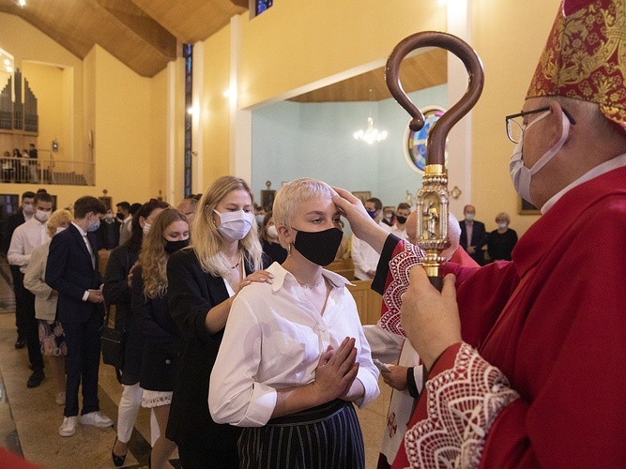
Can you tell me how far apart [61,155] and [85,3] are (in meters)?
7.74

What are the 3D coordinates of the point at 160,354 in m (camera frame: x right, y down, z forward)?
(-0.90, 0.70, 3.03)

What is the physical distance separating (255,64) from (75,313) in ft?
33.3

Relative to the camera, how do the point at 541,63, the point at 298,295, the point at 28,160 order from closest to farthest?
the point at 541,63, the point at 298,295, the point at 28,160

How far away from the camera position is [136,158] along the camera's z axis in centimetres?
1984

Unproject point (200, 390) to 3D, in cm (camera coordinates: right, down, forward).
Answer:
(-49, 68, 224)

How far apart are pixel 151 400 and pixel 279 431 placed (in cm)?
155

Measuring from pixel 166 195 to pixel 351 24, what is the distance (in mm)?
10508

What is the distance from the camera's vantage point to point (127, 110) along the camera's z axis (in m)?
19.6

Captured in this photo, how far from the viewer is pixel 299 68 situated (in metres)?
11.3

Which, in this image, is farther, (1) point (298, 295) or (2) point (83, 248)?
(2) point (83, 248)

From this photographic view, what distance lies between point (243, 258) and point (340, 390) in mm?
1197

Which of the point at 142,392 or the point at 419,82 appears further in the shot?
the point at 419,82

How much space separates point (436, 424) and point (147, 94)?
2092 cm

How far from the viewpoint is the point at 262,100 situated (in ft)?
41.8

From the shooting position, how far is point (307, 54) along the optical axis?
11.1m

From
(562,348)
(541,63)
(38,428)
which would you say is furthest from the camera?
(38,428)

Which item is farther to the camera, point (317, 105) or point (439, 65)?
point (317, 105)

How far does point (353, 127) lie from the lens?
16.1 meters

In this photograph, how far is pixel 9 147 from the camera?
69.9 feet

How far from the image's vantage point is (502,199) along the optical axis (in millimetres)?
7551

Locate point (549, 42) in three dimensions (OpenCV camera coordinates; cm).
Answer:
(52, -42, 114)

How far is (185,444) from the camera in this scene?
220 centimetres
